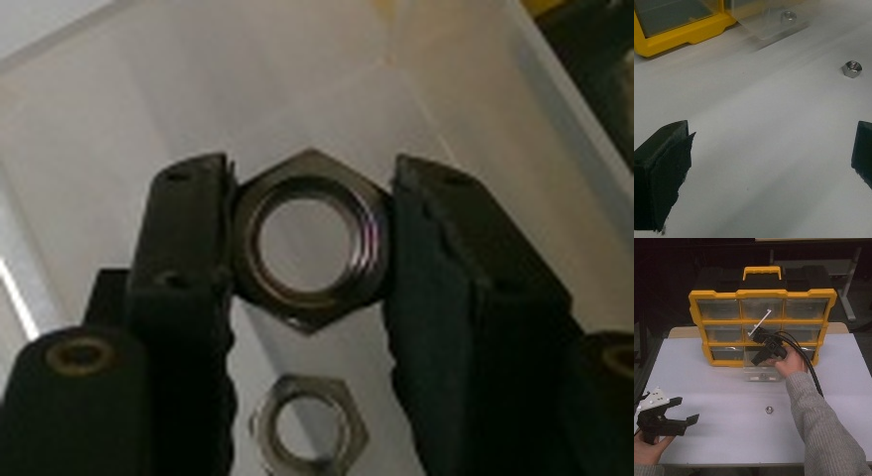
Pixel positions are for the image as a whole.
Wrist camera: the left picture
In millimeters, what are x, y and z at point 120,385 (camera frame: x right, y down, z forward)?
(-16, 12, 68)

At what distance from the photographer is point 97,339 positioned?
73 mm

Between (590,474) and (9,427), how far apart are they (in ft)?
0.146

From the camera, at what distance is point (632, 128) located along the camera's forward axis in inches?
7.71

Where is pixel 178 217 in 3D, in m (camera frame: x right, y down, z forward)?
(-0.015, -0.002, 0.092)

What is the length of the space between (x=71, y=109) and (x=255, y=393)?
94 millimetres

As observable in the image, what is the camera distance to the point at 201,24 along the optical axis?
129 millimetres

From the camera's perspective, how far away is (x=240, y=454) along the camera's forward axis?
0.201 m

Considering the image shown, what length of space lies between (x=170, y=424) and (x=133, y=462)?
0.019 metres

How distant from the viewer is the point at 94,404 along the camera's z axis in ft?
0.215

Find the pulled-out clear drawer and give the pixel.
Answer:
[48,182]

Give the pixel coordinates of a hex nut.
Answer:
[309, 240]

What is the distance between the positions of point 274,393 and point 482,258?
0.293 feet

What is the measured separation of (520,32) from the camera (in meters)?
0.116

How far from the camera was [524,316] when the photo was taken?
0.077m

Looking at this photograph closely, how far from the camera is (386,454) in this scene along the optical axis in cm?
20.2
